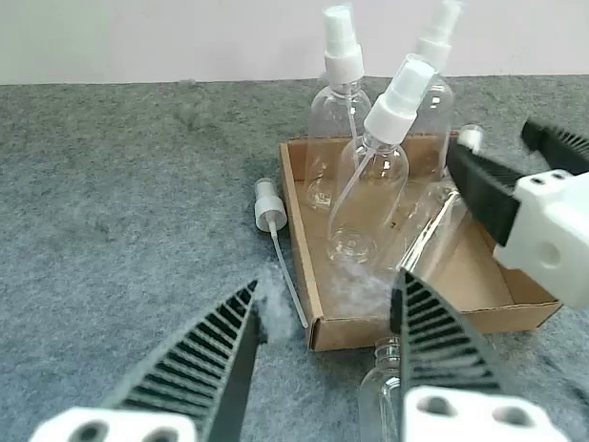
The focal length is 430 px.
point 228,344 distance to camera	105 mm
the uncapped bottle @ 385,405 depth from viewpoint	251 mm
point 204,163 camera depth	369 mm
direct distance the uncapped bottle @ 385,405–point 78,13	404 mm
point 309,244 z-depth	322 mm
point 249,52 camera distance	431 mm
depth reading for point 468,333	97 mm
